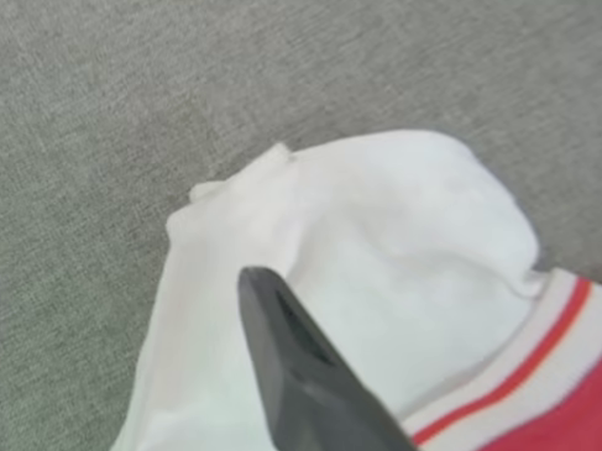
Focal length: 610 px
point (x=456, y=329) distance to camera ... 17.8 centimeters.
point (x=76, y=188) observed depth ... 17.6 centimeters.
distance camera to point (x=356, y=216) ... 17.8 centimeters.
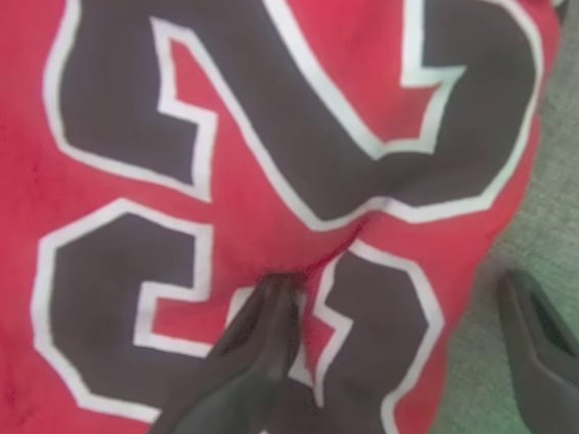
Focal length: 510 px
point (x=501, y=367) distance to camera ... 9.8 centimeters.
point (x=522, y=232) observed depth ... 9.7 centimeters.
distance camera to point (x=472, y=396) ... 10.0 centimeters.
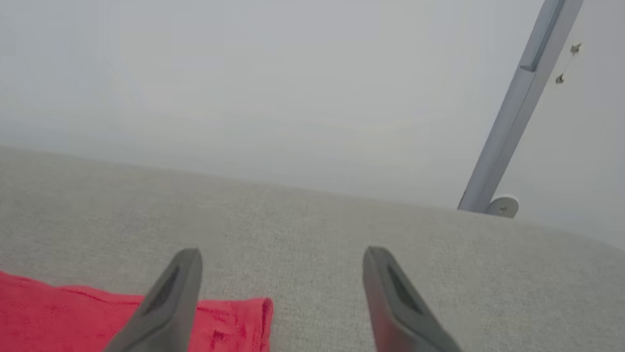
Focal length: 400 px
point (x=264, y=85) distance to camera ... 51.4 centimeters.
point (x=358, y=333) observed depth ... 25.5 centimeters.
distance camera to point (x=94, y=341) ... 21.7 centimeters.
